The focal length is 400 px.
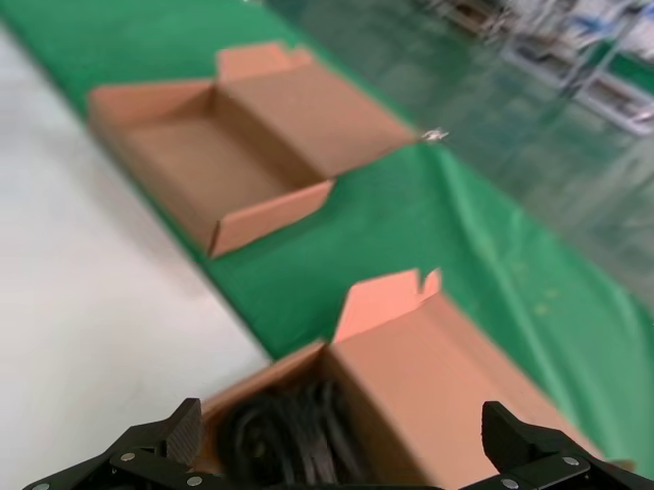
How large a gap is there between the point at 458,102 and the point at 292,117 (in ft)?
9.495

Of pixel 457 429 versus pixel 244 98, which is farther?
pixel 244 98

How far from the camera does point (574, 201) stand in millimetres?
2619

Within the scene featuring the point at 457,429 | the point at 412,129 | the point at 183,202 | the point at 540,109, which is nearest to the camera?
the point at 457,429

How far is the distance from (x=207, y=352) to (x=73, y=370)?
105 mm

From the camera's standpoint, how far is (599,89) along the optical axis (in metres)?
3.876

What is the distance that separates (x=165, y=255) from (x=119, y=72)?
34.4 cm

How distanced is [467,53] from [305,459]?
4.404 meters

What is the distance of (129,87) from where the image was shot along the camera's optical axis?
1.559ft

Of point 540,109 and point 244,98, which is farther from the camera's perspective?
point 540,109

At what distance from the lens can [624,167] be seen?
3.343 metres

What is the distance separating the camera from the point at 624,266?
226.6cm

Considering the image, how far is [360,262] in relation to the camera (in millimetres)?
513

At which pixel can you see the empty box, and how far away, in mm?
(193, 154), 521 mm

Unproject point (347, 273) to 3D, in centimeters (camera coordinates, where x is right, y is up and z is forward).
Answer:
(2.3, -3.2, 49.3)

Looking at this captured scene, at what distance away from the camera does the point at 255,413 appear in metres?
0.301

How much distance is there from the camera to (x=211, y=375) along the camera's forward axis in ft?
1.151

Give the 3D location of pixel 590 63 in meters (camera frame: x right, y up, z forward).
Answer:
(2.537, 1.784, 3.846)
